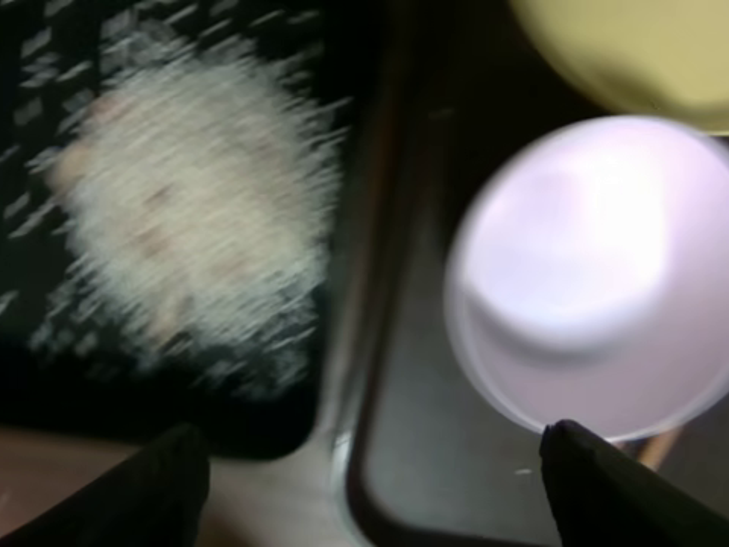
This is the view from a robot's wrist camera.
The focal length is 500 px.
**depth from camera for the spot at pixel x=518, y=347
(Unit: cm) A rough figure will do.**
Somewhere near 22 cm.

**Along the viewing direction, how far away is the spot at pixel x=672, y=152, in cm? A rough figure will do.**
Maybe 18 cm.

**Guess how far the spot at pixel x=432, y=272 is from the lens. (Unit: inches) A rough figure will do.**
It's about 9 in away.

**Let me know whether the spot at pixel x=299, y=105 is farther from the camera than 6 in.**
Yes.

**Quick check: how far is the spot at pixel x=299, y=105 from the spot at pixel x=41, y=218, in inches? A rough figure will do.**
The distance is about 5 in.

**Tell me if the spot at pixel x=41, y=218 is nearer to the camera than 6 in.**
No.

